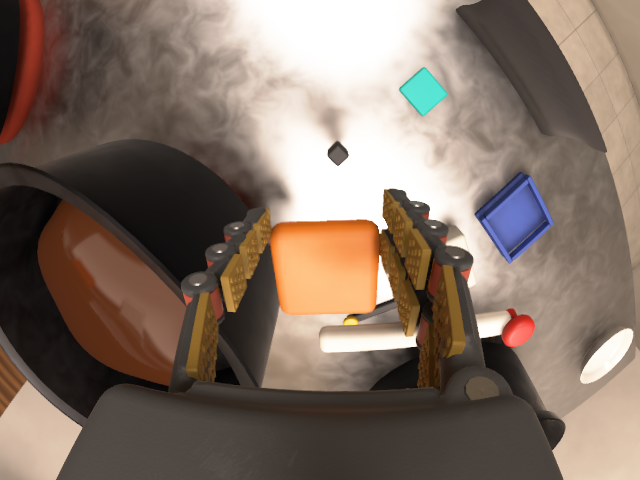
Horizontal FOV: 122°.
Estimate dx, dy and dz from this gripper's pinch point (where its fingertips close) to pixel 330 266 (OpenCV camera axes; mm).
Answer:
(4, 20, 20)

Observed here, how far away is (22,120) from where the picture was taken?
43.2 cm

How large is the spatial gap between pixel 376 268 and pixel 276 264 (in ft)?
0.21

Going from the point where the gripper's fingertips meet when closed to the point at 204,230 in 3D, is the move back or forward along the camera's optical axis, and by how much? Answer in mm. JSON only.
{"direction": "forward", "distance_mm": 144}

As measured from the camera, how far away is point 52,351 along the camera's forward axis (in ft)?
1.39

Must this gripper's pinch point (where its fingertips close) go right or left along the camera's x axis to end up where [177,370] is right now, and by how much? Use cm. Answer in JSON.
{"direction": "left", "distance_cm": 4.3}

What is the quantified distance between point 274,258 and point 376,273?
0.219 ft

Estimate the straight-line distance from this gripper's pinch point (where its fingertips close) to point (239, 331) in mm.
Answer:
183

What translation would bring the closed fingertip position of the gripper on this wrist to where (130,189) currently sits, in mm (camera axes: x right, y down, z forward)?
(-194, -48, 91)

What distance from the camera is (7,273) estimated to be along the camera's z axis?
1.098ft

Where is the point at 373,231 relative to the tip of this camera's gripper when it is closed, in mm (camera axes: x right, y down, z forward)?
(29, -2, 11)

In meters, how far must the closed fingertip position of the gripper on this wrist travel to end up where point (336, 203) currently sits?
0.36

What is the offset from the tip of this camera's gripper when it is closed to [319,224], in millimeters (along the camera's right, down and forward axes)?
(-3, -7, 15)

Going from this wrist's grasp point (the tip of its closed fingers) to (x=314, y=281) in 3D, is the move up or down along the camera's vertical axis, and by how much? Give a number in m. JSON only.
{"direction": "down", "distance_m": 0.030}

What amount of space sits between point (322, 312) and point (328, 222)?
6.5cm

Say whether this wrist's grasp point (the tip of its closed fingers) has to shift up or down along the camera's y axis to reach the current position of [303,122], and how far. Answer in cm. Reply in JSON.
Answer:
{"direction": "up", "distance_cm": 18.9}

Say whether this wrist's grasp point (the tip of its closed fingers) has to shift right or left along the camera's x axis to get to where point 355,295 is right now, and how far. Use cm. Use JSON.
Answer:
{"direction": "right", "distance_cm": 2.1}

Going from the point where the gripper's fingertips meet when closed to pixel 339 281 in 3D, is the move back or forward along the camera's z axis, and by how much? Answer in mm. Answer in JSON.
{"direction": "forward", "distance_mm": 25}

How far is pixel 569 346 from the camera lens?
0.69m

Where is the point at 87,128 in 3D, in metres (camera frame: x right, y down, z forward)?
(-0.483, -0.232, 0.466)
